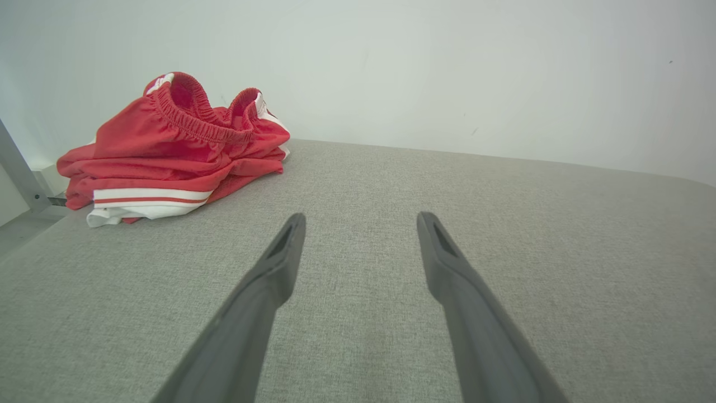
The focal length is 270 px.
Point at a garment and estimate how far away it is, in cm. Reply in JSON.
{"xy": [177, 151], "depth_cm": 25.7}
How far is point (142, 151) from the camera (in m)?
0.246
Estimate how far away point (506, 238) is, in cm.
27.1
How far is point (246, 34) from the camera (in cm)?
55.9
